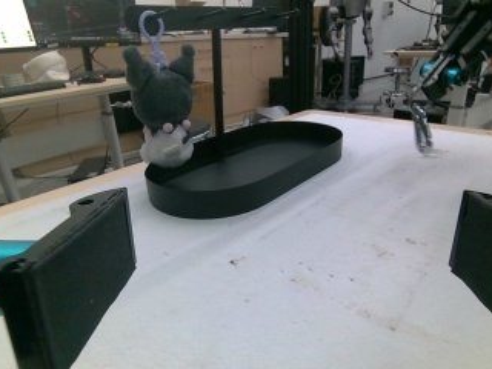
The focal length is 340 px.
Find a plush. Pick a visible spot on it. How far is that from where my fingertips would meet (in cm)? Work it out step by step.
Where the fingertips would meet: at (287, 206), depth ~ 11.4 cm
Plush: at (162, 85), depth ~ 33.3 cm
Forward = object depth - fingertip depth = 33.3 - 11.4 = 21.9 cm
Right of the fingertips ~ -10.6 cm
Down from the fingertips ~ -10.7 cm
Straight-line distance = sqrt(forward**2 + right**2 + down**2) = sqrt(21.9**2 + (-10.6)**2 + (-10.7)**2) = 26.6 cm
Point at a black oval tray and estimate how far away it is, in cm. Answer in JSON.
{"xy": [245, 166], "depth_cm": 44.8}
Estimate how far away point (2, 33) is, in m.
1.367
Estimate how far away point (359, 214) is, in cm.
31.8
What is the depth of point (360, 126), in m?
0.615
